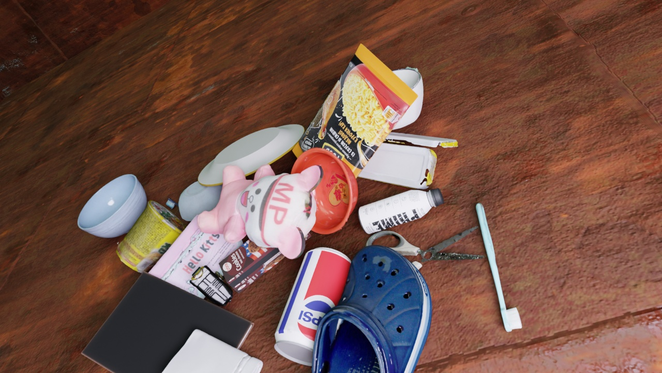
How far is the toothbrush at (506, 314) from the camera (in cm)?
55.2
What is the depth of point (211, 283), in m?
0.70
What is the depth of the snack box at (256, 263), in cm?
74.0
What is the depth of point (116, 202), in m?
0.97
